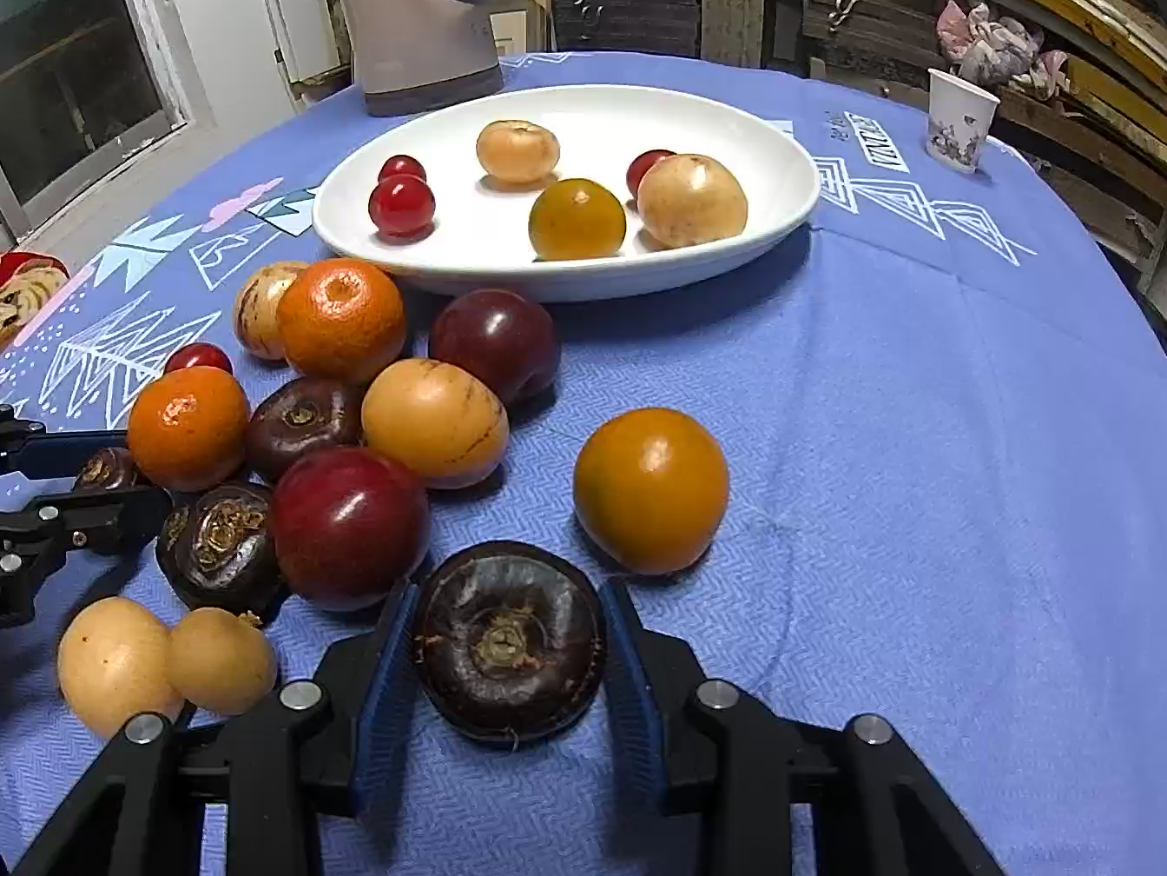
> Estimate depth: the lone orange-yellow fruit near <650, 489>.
about 11.3 centimeters
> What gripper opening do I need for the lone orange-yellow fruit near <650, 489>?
about 3.8 centimeters
